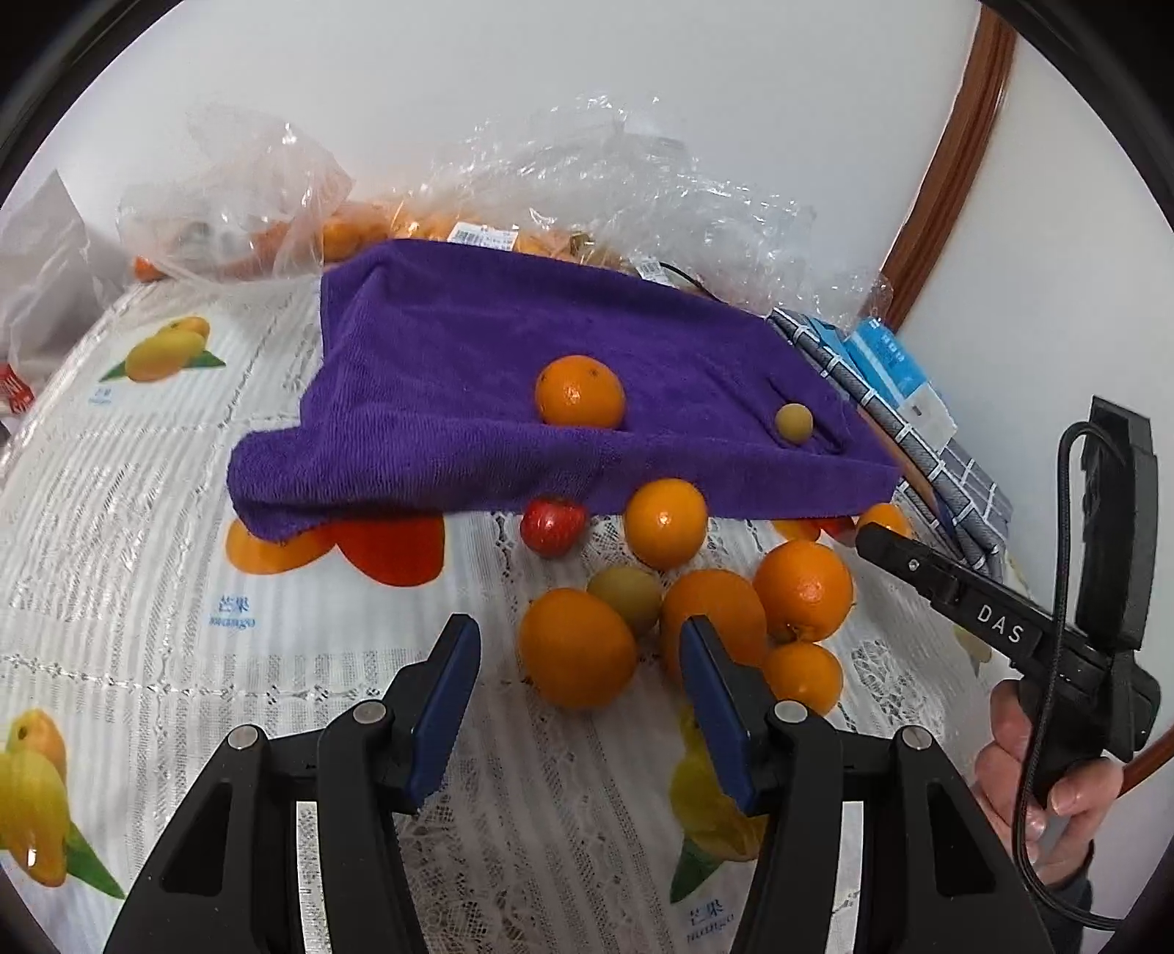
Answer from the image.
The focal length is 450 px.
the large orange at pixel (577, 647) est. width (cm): 3
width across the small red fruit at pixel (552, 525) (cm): 2
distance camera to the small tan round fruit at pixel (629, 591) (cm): 14
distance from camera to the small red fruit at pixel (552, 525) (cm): 15
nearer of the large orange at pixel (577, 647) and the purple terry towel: large orange
